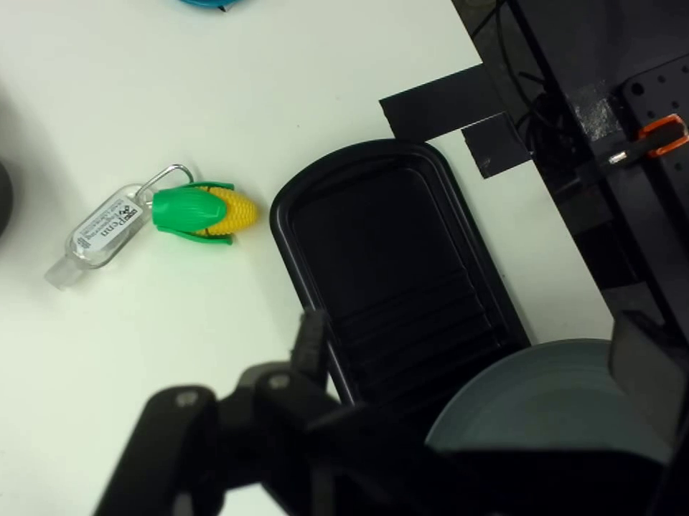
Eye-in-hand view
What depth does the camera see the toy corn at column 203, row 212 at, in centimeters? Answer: The camera is 39.1 centimeters from the toy corn at column 203, row 212.
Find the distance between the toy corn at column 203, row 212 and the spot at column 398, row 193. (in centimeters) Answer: Close to 15.7 centimeters.
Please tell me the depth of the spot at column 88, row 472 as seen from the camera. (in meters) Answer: Estimated at 0.399 meters.
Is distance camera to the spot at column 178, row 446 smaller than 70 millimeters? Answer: no
